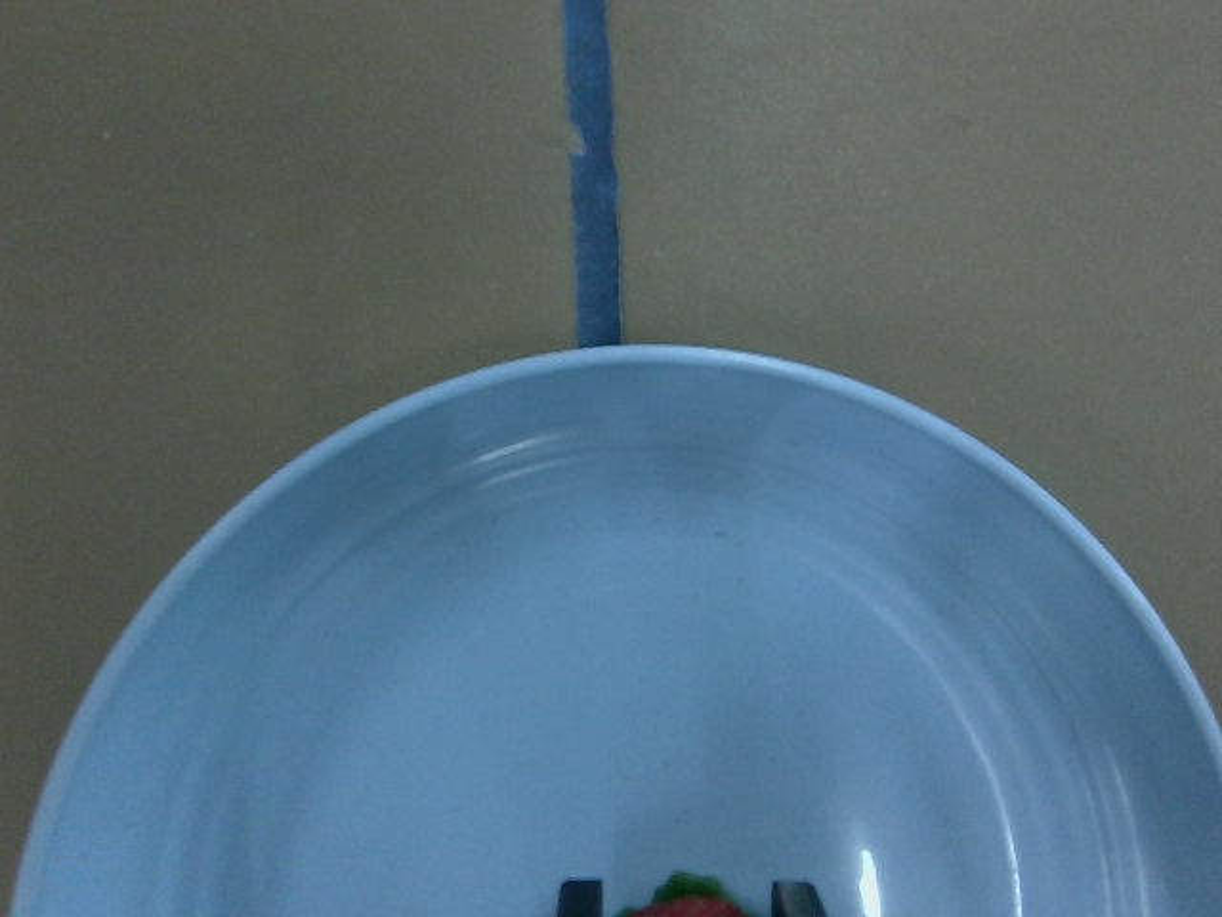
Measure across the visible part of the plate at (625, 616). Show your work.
Physical size ≈ 17.5 cm
Edges: (126, 632), (1165, 632)
Size in pixels = 1165 − 126 = 1039 px
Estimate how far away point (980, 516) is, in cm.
16.2
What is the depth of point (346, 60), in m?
0.19
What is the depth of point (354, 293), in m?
0.18
